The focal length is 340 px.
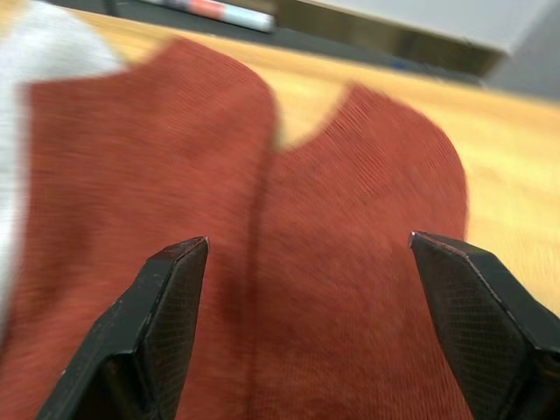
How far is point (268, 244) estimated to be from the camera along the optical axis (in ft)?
0.403

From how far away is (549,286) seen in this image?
5.09 inches

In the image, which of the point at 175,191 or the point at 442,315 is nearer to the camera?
the point at 442,315

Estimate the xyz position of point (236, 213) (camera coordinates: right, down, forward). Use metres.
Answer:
(-0.016, 0.002, 0.127)

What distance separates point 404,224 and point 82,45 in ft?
0.530

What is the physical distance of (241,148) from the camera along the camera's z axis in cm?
14.0

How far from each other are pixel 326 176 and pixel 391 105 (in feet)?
0.163

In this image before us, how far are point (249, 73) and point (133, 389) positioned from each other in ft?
0.443

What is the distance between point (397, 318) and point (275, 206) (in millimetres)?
58

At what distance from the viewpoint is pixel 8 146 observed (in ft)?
0.429

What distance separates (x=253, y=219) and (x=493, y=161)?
110 millimetres

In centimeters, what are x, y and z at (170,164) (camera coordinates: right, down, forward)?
(-4.3, -1.7, 13.4)

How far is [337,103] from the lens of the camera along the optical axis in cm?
15.6

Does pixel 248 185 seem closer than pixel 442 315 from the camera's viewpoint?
No

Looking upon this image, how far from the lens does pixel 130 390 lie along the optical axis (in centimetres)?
6.0

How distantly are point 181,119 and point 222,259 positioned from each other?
0.212ft

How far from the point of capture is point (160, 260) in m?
0.079

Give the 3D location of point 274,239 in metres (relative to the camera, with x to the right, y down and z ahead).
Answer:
(-0.002, 0.011, 0.124)

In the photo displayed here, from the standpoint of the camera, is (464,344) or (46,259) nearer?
(464,344)

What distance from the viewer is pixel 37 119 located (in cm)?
13.9

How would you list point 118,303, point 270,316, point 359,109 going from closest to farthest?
point 118,303 < point 270,316 < point 359,109

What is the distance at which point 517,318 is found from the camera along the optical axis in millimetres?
61

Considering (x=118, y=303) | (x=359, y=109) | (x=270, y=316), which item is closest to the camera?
(x=118, y=303)
